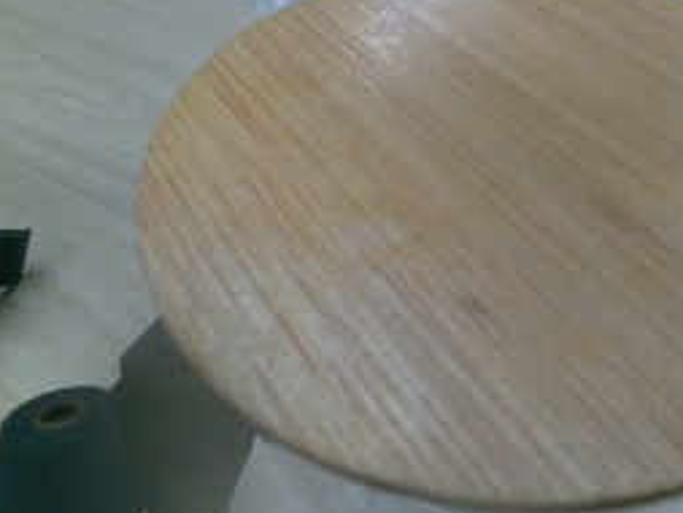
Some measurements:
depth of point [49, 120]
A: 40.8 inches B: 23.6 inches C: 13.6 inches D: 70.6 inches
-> C
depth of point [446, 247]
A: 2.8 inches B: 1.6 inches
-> A
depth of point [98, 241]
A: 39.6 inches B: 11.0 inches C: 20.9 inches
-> B
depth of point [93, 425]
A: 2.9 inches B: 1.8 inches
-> A
